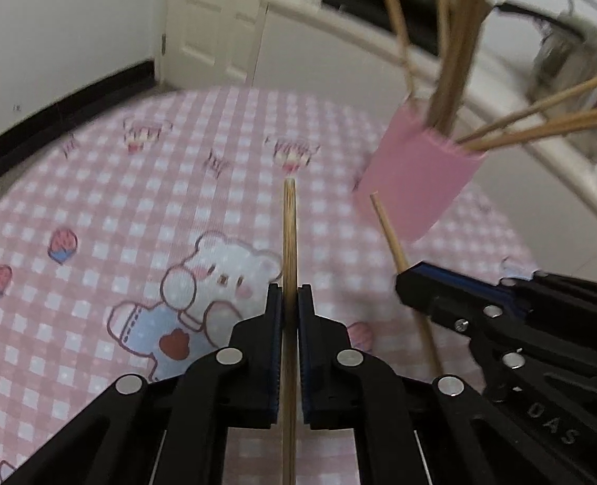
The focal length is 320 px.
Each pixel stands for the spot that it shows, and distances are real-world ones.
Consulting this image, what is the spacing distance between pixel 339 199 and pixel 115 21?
4.959ft

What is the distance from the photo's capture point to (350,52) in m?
0.46

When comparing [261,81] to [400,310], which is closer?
[400,310]

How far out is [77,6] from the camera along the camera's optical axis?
843 millimetres

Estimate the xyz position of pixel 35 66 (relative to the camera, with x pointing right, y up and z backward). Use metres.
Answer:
(-1.104, 0.706, -0.872)

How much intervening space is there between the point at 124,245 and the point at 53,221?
70 mm

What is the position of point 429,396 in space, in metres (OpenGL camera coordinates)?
(0.033, -0.039, -0.070)

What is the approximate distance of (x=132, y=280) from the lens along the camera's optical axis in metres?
0.20

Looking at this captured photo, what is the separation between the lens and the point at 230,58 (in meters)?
1.18

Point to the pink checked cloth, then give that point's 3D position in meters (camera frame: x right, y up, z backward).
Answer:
(119,226), at (-0.136, 0.010, -0.221)

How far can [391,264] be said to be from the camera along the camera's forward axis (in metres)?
0.26

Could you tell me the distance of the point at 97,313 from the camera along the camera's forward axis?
7.15 inches

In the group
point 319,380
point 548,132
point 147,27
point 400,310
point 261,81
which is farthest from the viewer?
point 147,27

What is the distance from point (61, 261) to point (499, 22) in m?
1.01

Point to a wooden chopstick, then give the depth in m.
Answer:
[289,257], 0.141 m

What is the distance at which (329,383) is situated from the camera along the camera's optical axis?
0.08 m

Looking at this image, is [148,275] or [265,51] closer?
[148,275]

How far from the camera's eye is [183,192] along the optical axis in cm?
25.4

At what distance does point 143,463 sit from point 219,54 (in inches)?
57.41
